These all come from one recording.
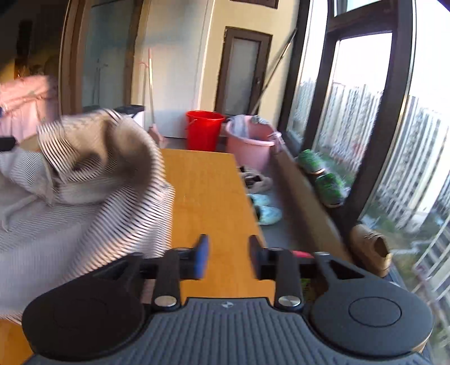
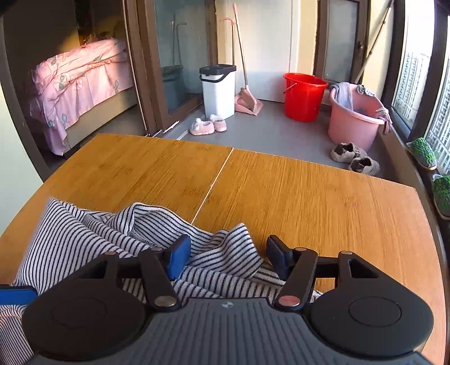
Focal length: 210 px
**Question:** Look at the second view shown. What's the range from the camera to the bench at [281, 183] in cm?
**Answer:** 22 cm.

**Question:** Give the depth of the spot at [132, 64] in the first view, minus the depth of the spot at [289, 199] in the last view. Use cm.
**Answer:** 135 cm.

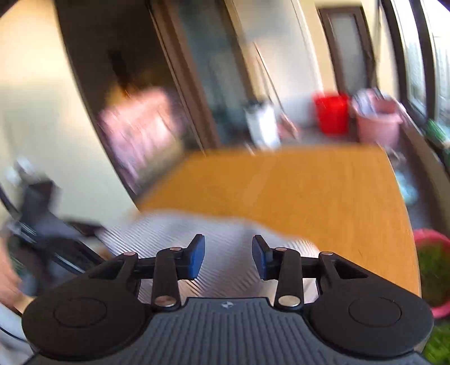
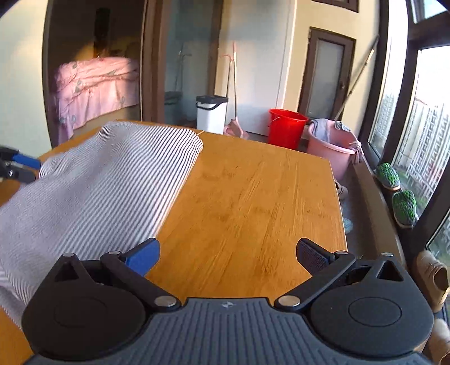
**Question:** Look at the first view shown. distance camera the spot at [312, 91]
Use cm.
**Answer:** 138 cm.

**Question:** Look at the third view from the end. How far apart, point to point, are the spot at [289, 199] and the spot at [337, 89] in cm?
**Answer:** 138 cm.

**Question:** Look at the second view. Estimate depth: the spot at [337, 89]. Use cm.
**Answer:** 117 cm.

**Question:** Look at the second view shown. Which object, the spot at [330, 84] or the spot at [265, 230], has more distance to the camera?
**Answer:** The spot at [330, 84].

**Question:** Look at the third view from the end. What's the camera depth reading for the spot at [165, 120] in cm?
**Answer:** 122 cm.

